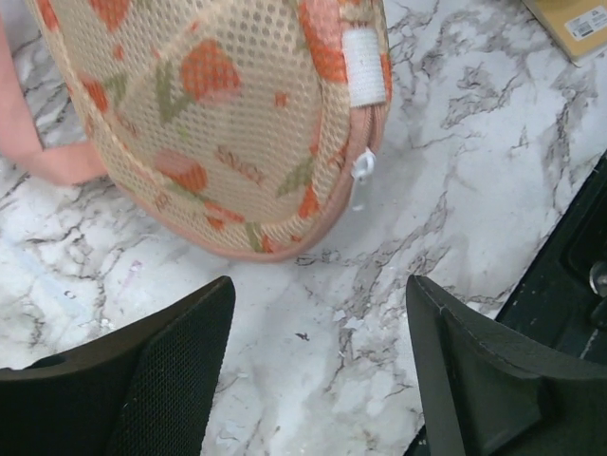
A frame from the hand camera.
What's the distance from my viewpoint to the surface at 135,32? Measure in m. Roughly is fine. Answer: 0.15 meters, roughly.
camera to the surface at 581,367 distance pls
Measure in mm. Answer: The surface at 581,367 sits about 63 millimeters away.
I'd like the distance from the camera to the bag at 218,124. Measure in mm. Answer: 152 millimeters from the camera.
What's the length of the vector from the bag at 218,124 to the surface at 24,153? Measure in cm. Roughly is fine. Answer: Straight line: 17 centimeters.
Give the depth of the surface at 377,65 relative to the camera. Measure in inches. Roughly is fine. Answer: The camera is 5 inches from the surface at 377,65.
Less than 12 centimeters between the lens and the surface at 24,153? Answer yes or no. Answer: no
